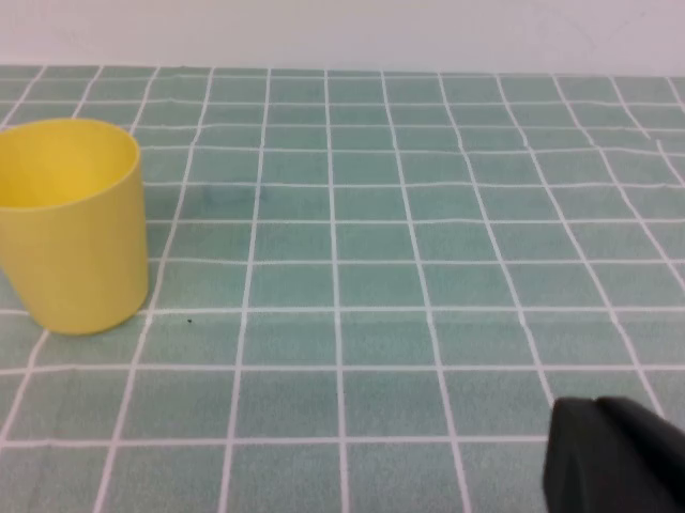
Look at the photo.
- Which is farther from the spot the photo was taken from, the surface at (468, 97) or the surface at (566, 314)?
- The surface at (468, 97)
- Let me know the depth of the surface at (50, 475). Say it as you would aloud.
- Twenty-seven centimetres
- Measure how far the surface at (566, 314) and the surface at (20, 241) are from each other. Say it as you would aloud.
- Twenty-seven centimetres
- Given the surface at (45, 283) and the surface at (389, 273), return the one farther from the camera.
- The surface at (389, 273)
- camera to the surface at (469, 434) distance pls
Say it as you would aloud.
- Twenty-nine centimetres
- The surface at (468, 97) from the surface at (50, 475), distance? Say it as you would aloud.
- Forty-three centimetres
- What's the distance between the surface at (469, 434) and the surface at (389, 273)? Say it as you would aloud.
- Eleven centimetres
